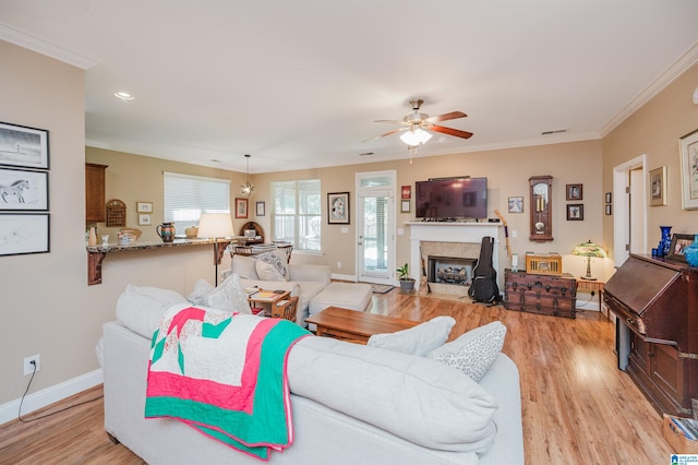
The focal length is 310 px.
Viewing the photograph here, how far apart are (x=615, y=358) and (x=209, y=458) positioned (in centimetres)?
357

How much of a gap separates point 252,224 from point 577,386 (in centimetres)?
687

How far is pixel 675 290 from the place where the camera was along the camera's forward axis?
2021 mm

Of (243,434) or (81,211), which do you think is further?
(81,211)

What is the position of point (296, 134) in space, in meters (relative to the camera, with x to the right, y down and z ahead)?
(-0.78, -1.44, 4.50)

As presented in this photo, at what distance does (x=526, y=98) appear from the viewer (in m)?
3.15

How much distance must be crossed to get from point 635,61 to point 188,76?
3699 mm

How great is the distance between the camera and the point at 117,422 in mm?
1673

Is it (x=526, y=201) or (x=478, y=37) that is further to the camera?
(x=526, y=201)

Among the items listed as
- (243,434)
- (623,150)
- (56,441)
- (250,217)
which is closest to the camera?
(243,434)

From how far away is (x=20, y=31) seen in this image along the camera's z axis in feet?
6.49

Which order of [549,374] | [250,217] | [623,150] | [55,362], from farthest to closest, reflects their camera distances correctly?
[250,217] > [623,150] > [549,374] > [55,362]

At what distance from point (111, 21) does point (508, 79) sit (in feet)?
9.89

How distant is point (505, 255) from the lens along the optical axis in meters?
5.05

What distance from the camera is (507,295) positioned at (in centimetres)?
455

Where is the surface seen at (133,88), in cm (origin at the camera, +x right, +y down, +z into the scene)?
(-206, -137, 292)

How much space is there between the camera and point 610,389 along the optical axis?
2428 mm

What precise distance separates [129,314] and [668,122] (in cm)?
434

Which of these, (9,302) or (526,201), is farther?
(526,201)

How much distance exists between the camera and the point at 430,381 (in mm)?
879

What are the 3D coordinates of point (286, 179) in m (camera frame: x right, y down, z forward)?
(-1.50, -1.27, 7.32)

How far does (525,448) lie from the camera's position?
1804 mm

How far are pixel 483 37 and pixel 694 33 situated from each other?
4.67 ft
